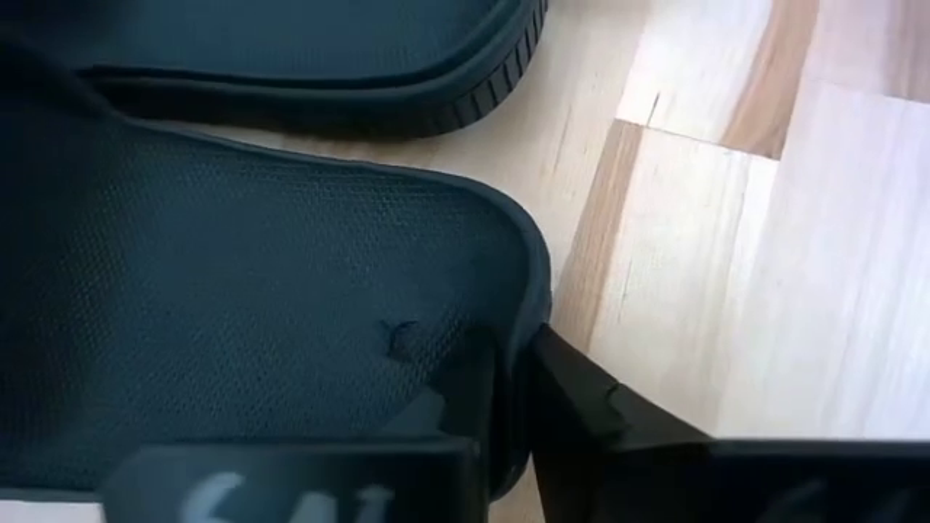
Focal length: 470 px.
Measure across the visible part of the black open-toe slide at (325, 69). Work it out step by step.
Physical size ≈ 12.1 cm
Endpoints: (73, 69), (525, 69)
Size in pixels = 525 - 73 = 452 px
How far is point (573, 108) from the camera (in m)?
0.121
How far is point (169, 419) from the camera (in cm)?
10.8
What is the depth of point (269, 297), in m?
0.112
